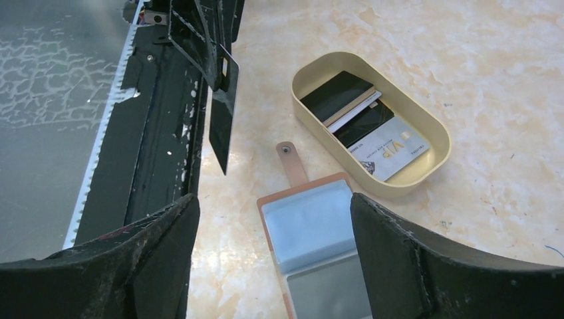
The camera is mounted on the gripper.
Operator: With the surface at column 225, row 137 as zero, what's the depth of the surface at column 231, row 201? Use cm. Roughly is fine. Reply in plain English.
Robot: 11 cm behind.
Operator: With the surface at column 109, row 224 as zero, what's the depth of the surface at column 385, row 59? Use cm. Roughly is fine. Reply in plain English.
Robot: 8 cm behind.
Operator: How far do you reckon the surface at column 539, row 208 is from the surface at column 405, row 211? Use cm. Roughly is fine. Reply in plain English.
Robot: approx 13 cm
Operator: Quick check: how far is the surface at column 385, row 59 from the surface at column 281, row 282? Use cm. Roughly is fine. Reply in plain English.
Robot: 32 cm or so.
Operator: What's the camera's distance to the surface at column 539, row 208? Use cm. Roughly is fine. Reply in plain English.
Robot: 29 cm.
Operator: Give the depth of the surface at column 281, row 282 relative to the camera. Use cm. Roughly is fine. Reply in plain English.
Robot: I'd estimate 28 cm.
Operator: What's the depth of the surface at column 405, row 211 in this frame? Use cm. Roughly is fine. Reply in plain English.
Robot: Approximately 30 cm.
